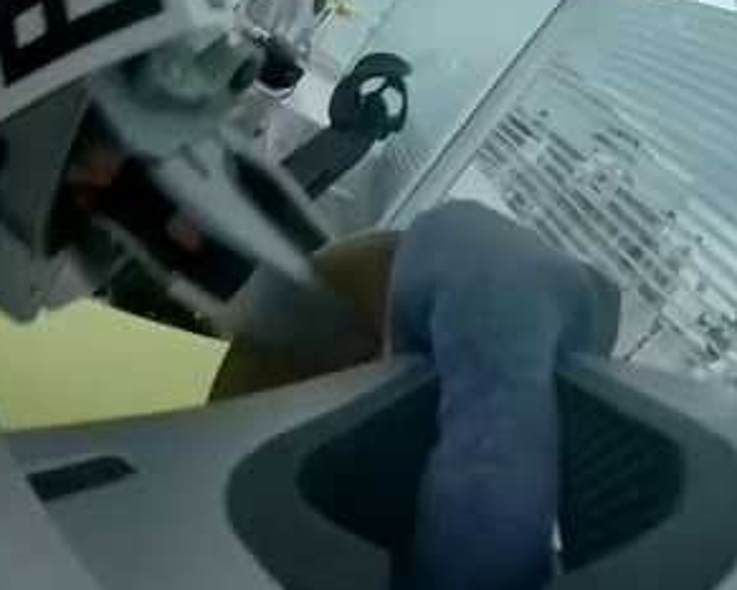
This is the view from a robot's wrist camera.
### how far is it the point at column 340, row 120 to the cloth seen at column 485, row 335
Roughly 72.2 cm in a straight line.

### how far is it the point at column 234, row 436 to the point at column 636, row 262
Roughly 45.2 cm in a straight line.

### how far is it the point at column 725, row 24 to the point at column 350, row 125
Roughly 68.2 cm in a straight line.

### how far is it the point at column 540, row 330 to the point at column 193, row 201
Roughly 10.1 cm in a straight line.

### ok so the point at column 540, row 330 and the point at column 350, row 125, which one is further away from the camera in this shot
The point at column 350, row 125 is the farther one.

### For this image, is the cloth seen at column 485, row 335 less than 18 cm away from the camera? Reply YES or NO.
YES.

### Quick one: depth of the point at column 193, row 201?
It's 11.1 cm away.

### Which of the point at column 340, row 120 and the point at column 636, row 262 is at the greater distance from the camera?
The point at column 340, row 120 is further.

